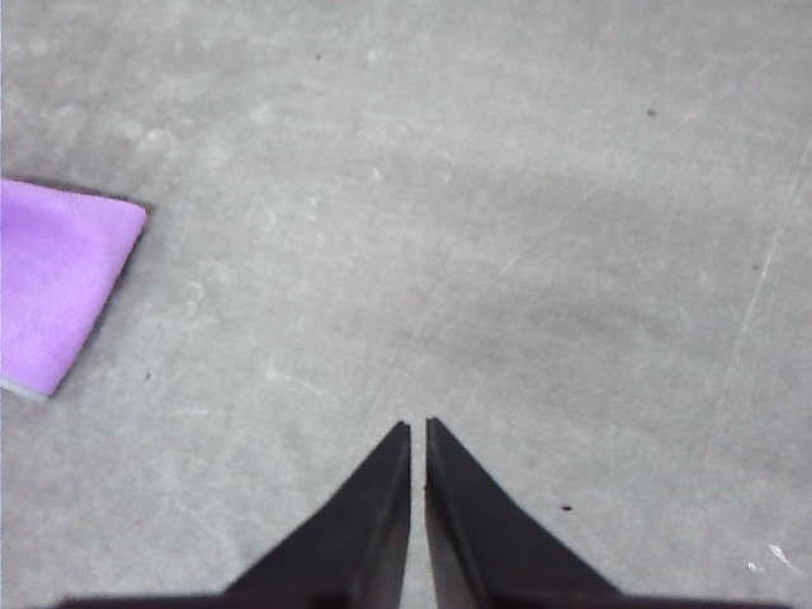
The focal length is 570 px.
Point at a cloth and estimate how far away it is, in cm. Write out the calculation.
Location: (66, 246)
Edges: (38, 395), (75, 193)
Span in pixels = √((75 − 38)² + (395 − 193)²) = 205 px
Physical span ≈ 12.0 cm
Depth = focal length × physical span / span in pixels = 570 × 12.0 / 205 = 33.4 cm
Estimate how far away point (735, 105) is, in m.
0.361
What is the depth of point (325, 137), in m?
0.381
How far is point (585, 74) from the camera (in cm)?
37.7
